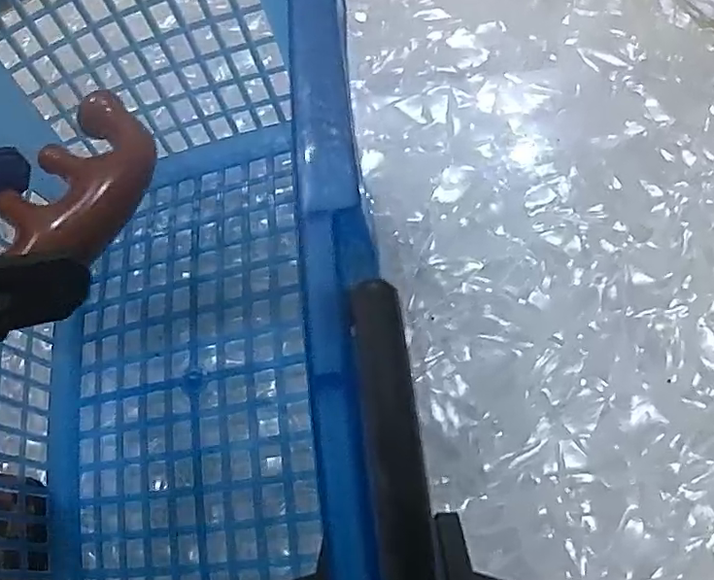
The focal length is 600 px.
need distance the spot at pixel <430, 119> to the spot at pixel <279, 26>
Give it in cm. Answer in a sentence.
The distance is about 8.7 centimeters.
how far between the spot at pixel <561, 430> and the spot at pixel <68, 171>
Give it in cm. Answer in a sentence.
That's roughly 18.3 centimeters.
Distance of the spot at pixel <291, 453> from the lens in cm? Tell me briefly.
20.7 centimeters from the camera.
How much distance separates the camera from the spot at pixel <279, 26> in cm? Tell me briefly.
21.6 centimeters from the camera.
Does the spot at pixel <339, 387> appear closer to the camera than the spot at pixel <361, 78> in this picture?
Yes
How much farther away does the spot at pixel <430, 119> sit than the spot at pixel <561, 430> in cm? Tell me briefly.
By about 7.2 centimeters.
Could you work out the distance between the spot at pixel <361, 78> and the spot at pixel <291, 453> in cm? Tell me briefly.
About 18.8 centimeters, straight-line.
